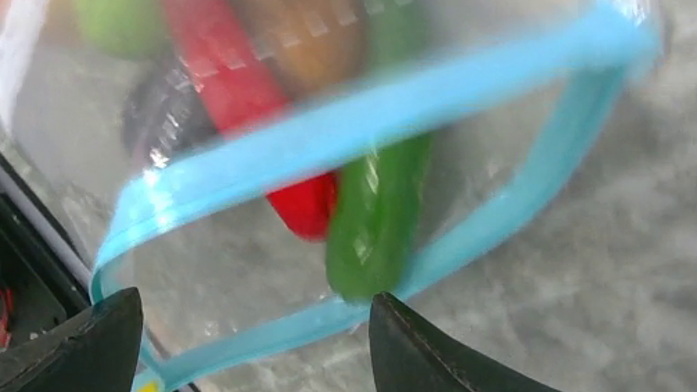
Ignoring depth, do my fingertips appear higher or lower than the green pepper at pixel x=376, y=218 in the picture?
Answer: Lower
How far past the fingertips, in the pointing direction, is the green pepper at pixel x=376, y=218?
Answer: 5.5 centimetres
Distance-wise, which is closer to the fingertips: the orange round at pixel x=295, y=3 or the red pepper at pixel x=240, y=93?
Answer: The red pepper
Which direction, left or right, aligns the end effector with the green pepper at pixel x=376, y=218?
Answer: Right
